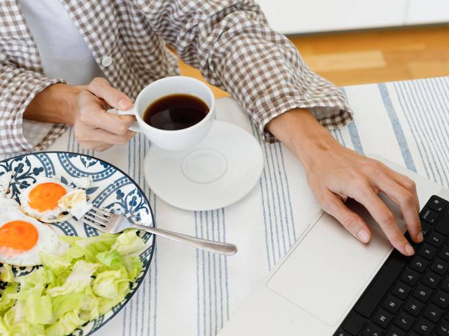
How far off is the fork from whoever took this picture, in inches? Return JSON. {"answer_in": 30.7}
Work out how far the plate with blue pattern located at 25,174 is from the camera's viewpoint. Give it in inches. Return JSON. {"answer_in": 32.8}
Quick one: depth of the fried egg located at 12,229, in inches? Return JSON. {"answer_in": 30.7}
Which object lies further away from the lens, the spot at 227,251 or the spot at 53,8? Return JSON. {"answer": "spot at 53,8"}
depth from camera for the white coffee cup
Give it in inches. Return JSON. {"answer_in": 31.7}
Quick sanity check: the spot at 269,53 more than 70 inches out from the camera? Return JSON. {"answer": false}
